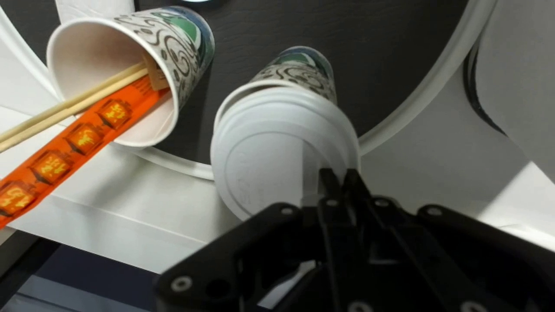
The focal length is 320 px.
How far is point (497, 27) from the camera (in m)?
0.230
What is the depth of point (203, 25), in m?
0.273
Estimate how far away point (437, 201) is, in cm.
38.2
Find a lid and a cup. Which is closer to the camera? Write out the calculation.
Lid: at (268, 160), depth ≈ 17.7 cm
Cup: at (304, 72), depth ≈ 21.4 cm
Comparison: 17.7 < 21.4
Answer: lid
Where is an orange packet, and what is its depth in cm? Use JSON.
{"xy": [83, 140], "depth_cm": 21.6}
